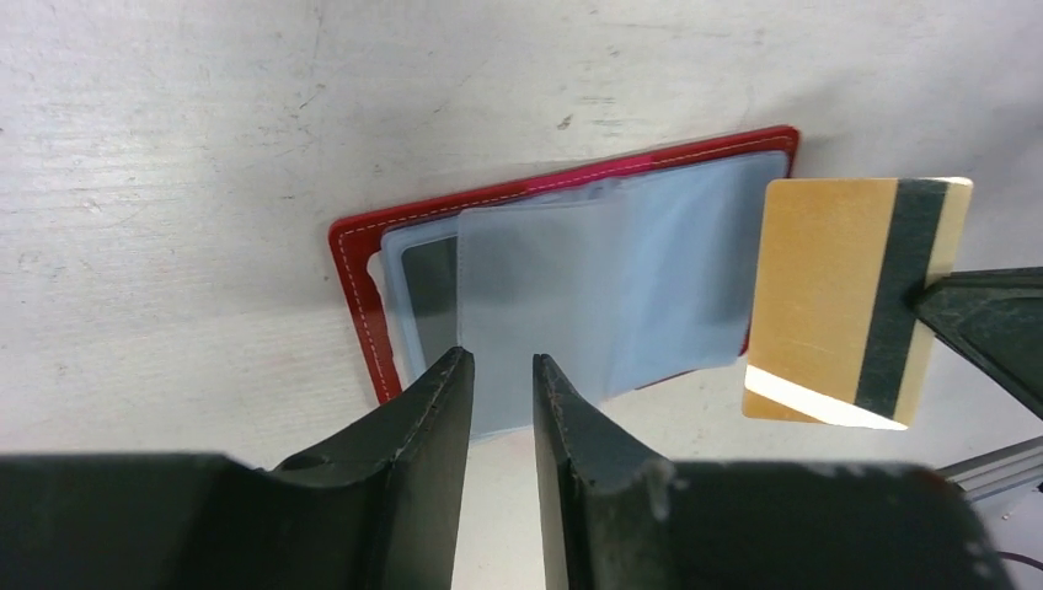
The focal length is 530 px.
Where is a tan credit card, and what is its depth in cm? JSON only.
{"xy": [860, 236], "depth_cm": 15.9}
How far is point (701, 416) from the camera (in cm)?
27.1
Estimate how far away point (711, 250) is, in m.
0.198
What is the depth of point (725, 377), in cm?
25.9
